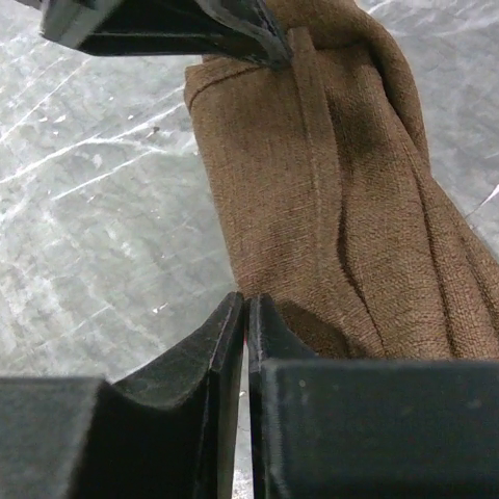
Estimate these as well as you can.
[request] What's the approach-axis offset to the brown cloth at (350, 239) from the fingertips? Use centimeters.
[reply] 2.2 cm
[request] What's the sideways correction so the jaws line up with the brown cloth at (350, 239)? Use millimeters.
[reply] Right 35 mm
